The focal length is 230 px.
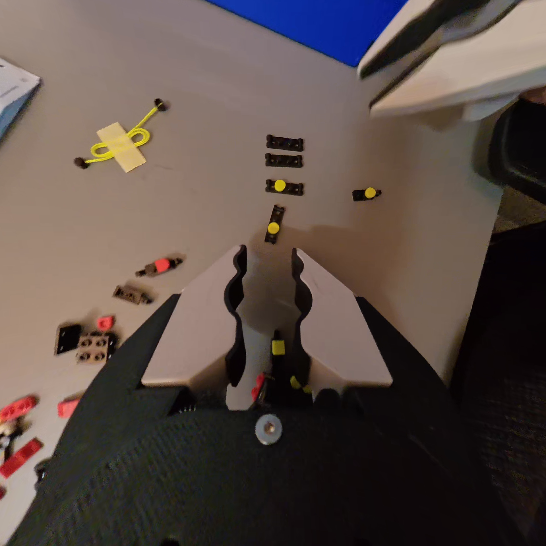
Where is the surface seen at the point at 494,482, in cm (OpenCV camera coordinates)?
(12.4, 11.7, 12.8)

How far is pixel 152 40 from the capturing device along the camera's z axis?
0.559ft

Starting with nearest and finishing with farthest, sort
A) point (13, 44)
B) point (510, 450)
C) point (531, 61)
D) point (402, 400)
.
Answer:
point (402, 400)
point (531, 61)
point (510, 450)
point (13, 44)

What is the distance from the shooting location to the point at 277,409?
13.8 cm

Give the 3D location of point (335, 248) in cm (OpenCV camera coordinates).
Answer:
(4.9, -1.9, 17.8)

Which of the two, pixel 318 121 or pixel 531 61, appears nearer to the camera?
pixel 531 61

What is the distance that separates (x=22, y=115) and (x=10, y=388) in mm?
174

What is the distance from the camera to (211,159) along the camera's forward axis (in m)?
0.169

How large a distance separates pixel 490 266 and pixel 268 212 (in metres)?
0.211

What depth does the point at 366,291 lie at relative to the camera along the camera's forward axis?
0.584ft

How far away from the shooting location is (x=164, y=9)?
6.84 inches

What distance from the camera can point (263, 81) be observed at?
18.1 centimetres

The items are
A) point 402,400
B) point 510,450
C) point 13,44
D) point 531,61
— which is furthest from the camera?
point 13,44

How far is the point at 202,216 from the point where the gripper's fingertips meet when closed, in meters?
0.058

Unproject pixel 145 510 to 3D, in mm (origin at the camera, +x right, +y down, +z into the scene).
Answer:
(-22, 41, 40)

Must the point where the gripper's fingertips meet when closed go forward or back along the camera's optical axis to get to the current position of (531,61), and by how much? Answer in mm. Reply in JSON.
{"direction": "back", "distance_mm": 72}

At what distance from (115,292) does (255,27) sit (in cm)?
23.0

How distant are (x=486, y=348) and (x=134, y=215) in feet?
0.909

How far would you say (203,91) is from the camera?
0.567 ft

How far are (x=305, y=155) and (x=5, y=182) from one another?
0.665 feet

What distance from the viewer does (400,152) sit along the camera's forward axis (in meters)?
0.194

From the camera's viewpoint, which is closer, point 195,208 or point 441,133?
point 195,208

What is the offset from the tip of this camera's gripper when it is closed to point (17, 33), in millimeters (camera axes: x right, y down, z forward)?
(-174, -149, 3)

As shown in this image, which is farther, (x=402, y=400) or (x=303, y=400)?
(x=303, y=400)

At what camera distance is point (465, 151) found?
0.205 meters

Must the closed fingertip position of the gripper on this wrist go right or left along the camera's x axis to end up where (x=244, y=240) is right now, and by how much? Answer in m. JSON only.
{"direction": "left", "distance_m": 0.021}
